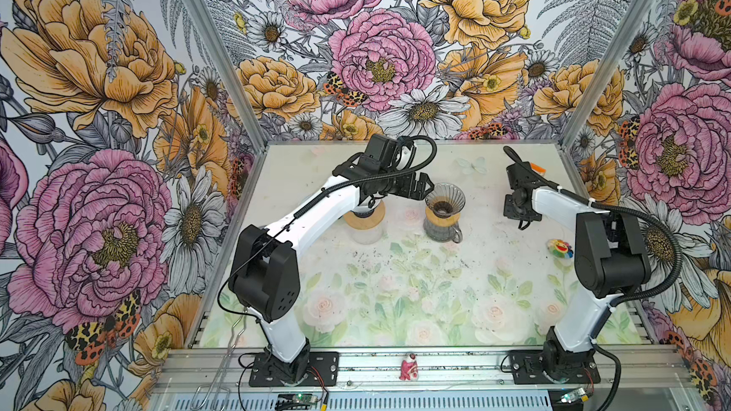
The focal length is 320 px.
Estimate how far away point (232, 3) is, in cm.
88.2
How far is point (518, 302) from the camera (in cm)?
86.0
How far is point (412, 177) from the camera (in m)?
0.75
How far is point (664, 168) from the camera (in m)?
0.82
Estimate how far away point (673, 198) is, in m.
0.79
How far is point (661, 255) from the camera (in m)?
0.83
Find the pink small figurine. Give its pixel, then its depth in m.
(409, 368), 0.717 m
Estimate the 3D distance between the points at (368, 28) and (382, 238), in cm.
62.7
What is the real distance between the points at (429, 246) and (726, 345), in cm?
67.9
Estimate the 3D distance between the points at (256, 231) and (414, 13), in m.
0.74
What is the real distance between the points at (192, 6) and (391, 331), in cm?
99.3
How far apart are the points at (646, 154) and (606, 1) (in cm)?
43.7
